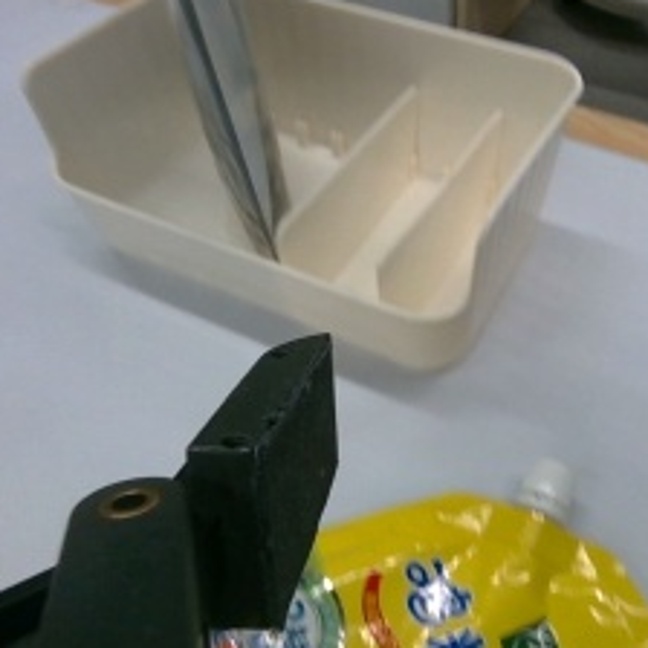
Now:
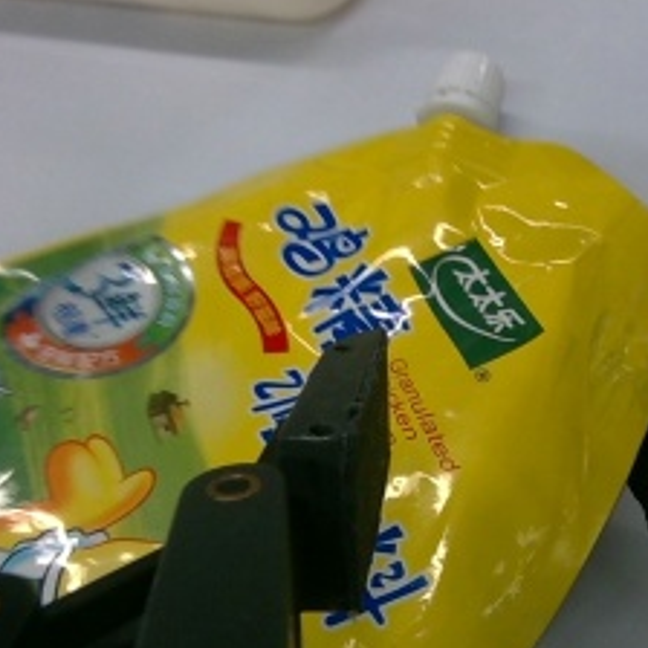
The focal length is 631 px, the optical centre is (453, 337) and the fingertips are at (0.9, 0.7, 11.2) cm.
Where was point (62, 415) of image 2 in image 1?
out of view
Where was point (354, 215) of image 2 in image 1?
[461, 577]
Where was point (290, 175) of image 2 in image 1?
[415, 524]
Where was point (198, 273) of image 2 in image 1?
[348, 614]
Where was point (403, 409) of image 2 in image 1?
out of view
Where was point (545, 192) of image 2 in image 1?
[597, 590]
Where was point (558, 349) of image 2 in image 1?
out of view
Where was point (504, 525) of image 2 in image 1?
out of view
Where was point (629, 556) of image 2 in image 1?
out of view
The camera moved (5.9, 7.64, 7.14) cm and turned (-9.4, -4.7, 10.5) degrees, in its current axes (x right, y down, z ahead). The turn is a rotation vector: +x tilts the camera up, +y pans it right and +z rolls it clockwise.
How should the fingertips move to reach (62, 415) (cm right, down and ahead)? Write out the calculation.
Match in image 1: out of view, so can't triangulate
Estimated depth ≈ 13.5 cm
Right of the camera = (x - centre x) * depth / focal length = (62 - 453) * 13.5 / 631 = -8.4 cm
Down from the camera = (y - centre y) * depth / focal length = (415 - 337) * 13.5 / 631 = 1.7 cm
From the fingertips = (right, down, depth) - fingertips = (-8.4, 1.7, 13.5) - (0.9, 0.7, 11.2) = (-9.3, 1.0, 2.3) cm
Between the fingers? no
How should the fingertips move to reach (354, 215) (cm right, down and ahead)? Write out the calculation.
Match in image 1: (461, 577)
Lens distortion: small
Without the rotation = (461, 577) rotated by (9.4, 4.7, -10.5) degrees = (544, 456)
Parallax in y = 456 - 215 = 241 px
Pixels from centre = 456 - 337 = 119 px
Depth = (focal length * move down - pixels from centre * move ahead) / parallax = (631 * 7.64 - 119 * 7.14) / 241 = (4820.84 - 849.66) / 241 = 3971.18 / 241 = 16.5 cm
Right of the camera = (x - centre x) * depth / focal length = (354 - 453) * 16.5 / 631 = -2.6 cm
Down from the camera = (y - centre y) * depth / focal length = (215 - 337) * 16.5 / 631 = -3.2 cm
From the fingertips = (right, down, depth) - fingertips = (-2.6, -3.2, 16.5) - (0.9, 0.7, 11.2) = (-3.5, -3.9, 5.3) cm
Between the fingers? no
